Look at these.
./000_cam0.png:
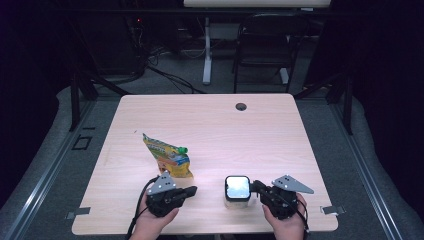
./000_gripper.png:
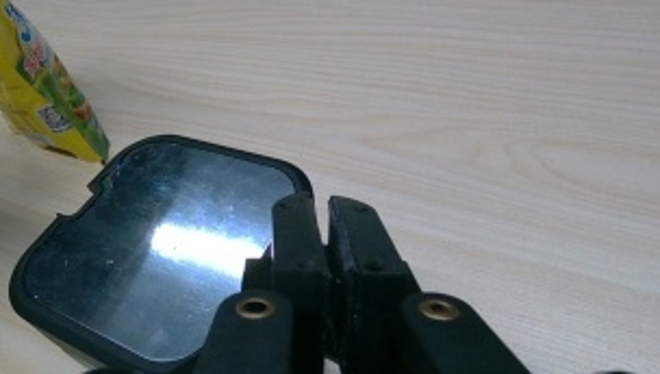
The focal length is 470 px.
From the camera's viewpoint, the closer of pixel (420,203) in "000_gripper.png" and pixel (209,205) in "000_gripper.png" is pixel (209,205) in "000_gripper.png".
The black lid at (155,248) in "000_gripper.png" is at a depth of 10.7 cm.
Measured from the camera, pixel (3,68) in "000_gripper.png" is 22.8 cm away.
